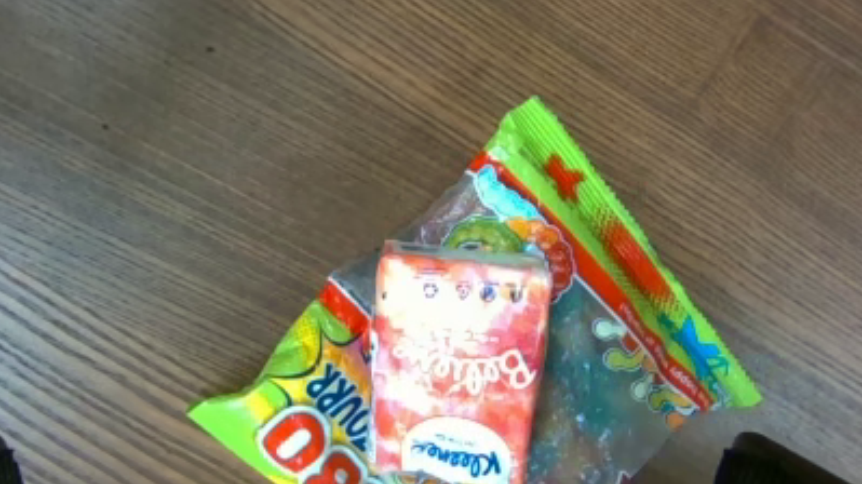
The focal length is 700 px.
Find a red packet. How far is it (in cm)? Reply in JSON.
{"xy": [461, 323], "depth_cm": 21.0}
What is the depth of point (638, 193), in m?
0.265
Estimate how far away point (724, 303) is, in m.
0.274
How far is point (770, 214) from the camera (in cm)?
27.0
